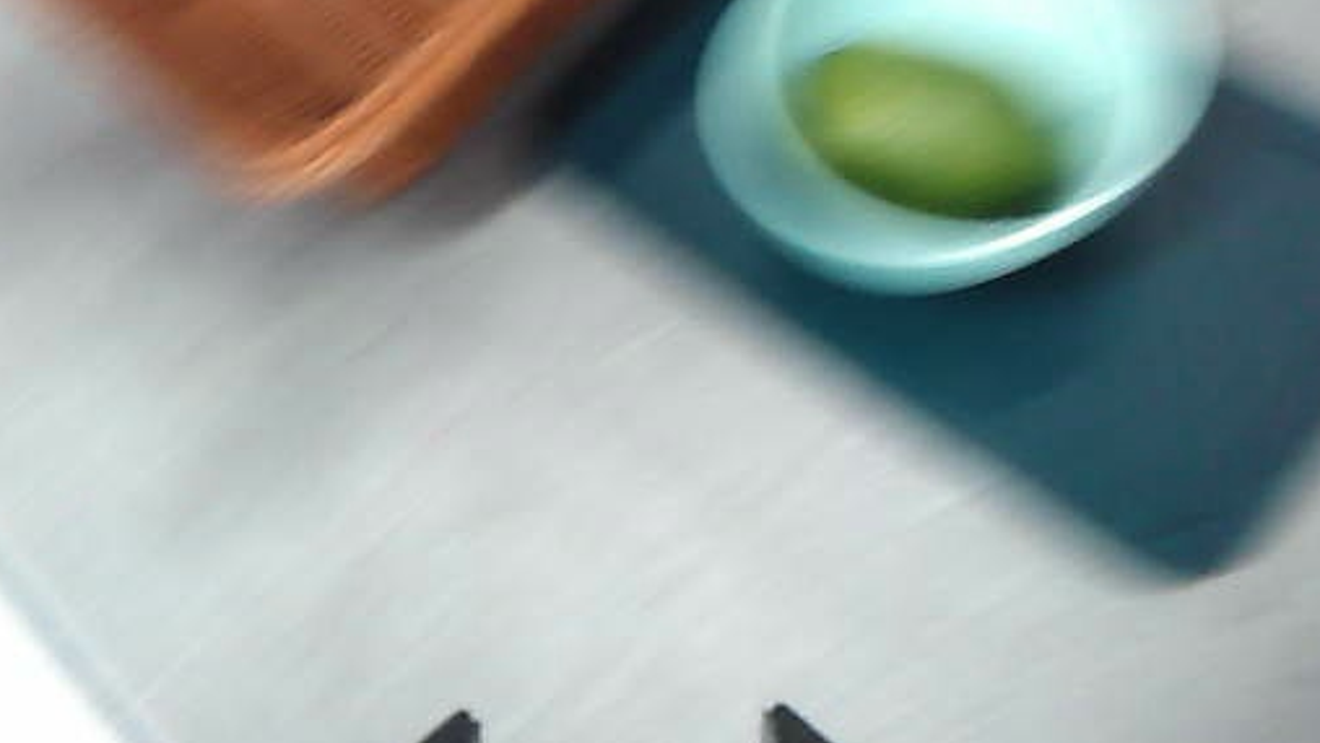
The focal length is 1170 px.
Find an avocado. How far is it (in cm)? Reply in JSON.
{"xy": [923, 128], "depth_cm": 33.3}
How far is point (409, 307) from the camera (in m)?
0.409
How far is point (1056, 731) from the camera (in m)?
0.318
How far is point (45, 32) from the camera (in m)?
0.493
